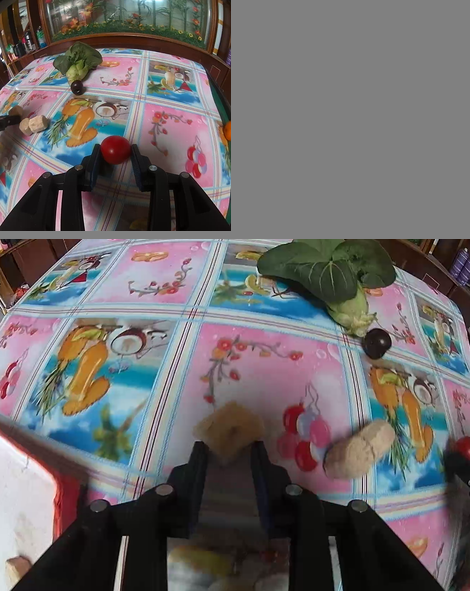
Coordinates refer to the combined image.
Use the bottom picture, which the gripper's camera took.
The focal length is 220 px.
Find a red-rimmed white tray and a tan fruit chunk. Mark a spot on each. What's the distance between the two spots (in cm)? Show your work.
Red-rimmed white tray: pixel (63, 484), depth ≈ 8.5 cm
Tan fruit chunk: pixel (231, 427), depth ≈ 11.9 cm
Offset in the image plane ≈ 9.4 cm
Depth offset = 11.9 − 8.5 = 3.4 cm
Straight-line distance = √(offset in the image plane² + depth offset²) = √(9.4² + 3.4²) = 10.0 cm
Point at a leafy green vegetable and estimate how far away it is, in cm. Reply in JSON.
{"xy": [331, 270], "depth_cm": 15.6}
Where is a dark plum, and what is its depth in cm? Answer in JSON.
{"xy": [378, 344], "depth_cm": 15.6}
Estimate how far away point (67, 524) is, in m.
0.078
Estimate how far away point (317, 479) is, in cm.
12.0
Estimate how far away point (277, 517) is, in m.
0.070
